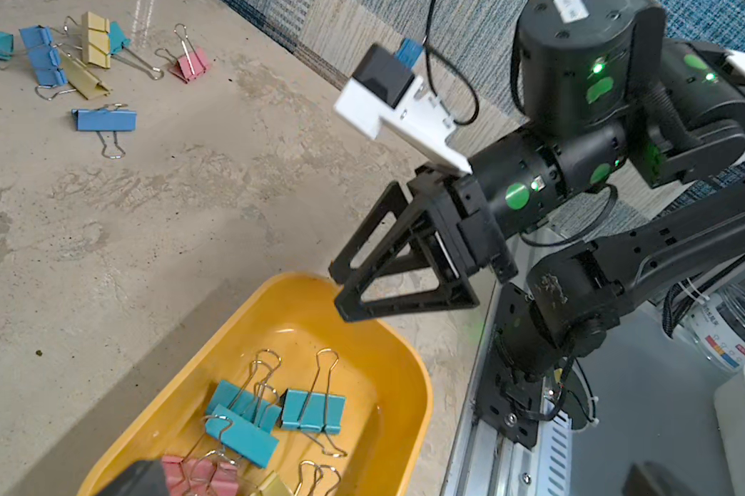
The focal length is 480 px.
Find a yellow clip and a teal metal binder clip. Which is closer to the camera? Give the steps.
Yellow clip: pixel (96, 25), depth ≈ 51.3 cm
Teal metal binder clip: pixel (230, 429), depth ≈ 32.7 cm
Comparison: 32.7 < 51.3
Closer to the camera: teal metal binder clip
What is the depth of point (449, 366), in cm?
50.2
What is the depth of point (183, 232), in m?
0.448
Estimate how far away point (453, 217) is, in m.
0.272
